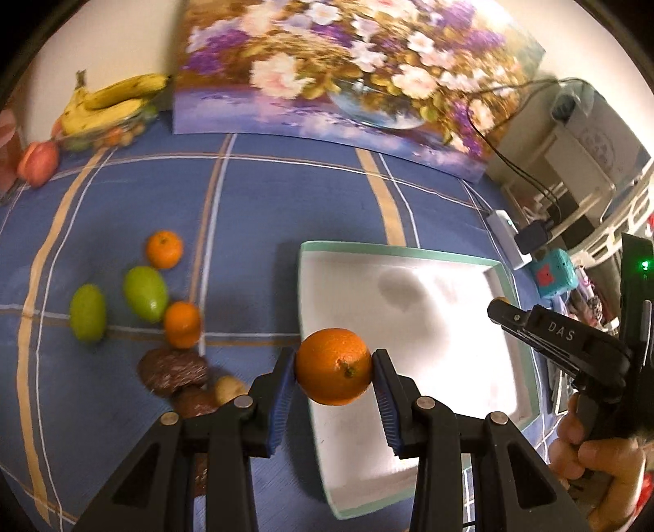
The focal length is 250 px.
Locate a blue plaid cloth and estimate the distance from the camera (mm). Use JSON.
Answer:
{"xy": [286, 197], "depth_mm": 267}

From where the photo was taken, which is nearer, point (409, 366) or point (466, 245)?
point (409, 366)

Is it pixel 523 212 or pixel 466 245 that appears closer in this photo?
pixel 466 245

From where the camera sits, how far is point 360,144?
0.358 metres

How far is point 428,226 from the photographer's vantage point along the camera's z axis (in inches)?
12.55

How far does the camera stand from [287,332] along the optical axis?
0.208 metres

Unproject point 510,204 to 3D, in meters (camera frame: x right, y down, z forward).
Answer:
(0.468, -0.216, 0.506)

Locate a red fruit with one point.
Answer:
[39, 162]

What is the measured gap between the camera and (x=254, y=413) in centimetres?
7.7

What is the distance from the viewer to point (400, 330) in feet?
0.782

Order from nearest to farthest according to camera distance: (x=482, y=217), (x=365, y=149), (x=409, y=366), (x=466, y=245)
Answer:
1. (x=409, y=366)
2. (x=466, y=245)
3. (x=365, y=149)
4. (x=482, y=217)

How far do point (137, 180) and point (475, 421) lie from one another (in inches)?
14.62

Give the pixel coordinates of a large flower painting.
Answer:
[348, 70]

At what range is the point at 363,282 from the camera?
0.248m

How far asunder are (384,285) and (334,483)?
0.639 ft

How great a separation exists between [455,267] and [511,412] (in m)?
0.213

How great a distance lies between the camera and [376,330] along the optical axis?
0.231 m

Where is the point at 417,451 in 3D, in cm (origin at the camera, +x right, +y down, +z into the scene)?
(2.9, 5.4, 6.6)

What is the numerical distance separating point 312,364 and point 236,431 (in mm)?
49

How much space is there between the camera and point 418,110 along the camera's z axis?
1.033 feet
